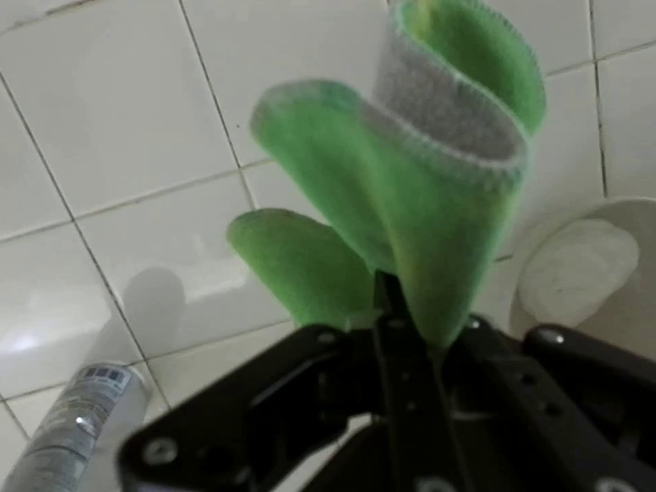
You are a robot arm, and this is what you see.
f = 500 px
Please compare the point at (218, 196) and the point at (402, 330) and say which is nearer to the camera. the point at (402, 330)
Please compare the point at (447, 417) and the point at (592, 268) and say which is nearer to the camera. the point at (447, 417)
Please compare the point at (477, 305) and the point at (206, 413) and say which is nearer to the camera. the point at (206, 413)
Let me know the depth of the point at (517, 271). approximately 297 mm
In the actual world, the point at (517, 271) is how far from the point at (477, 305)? approximately 69 mm
